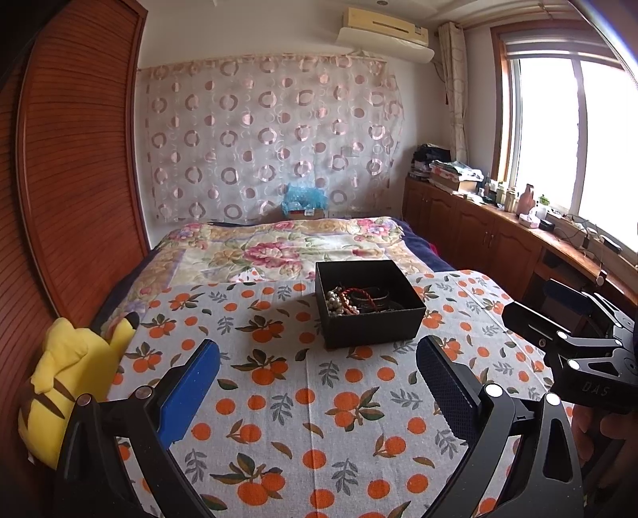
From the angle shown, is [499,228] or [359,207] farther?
[359,207]

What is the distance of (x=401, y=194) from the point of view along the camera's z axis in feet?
7.290

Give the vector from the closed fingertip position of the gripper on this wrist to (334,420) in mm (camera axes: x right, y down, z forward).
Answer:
(16, 117, 85)

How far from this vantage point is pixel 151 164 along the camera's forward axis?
5.311ft

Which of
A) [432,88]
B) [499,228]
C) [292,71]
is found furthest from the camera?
[432,88]

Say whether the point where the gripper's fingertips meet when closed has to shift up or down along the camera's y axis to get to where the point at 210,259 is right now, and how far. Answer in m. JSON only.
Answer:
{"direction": "up", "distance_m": 0.089}

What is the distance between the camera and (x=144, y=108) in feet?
4.404

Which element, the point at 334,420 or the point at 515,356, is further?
the point at 515,356

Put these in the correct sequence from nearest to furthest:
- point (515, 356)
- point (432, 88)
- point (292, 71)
point (515, 356)
point (292, 71)
point (432, 88)

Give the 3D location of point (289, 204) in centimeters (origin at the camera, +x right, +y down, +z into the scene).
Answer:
(-25.1, -57.0, 203.7)

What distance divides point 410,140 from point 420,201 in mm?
623

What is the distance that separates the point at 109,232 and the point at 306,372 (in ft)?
3.392

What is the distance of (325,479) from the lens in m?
0.159

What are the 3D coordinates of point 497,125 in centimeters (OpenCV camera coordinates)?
(143.5, -117.2, 131.6)

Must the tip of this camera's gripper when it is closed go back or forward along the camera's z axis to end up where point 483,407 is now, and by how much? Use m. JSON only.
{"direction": "back", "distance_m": 0.073}

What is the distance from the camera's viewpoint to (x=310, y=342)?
1.017 ft

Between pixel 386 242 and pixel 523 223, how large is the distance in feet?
2.847

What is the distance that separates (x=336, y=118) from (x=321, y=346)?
2.036 meters

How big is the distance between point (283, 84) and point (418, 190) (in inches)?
58.92

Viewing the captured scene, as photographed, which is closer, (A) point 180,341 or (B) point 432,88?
(A) point 180,341

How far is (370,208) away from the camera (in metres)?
2.229

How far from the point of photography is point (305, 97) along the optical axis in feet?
5.418

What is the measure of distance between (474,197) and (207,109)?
7.157 feet

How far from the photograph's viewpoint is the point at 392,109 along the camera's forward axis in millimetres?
1792

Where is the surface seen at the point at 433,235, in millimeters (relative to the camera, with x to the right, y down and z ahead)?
(960, -301, 1879)

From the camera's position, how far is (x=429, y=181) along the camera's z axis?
186.4cm

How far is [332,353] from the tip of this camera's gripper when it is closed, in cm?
18.0
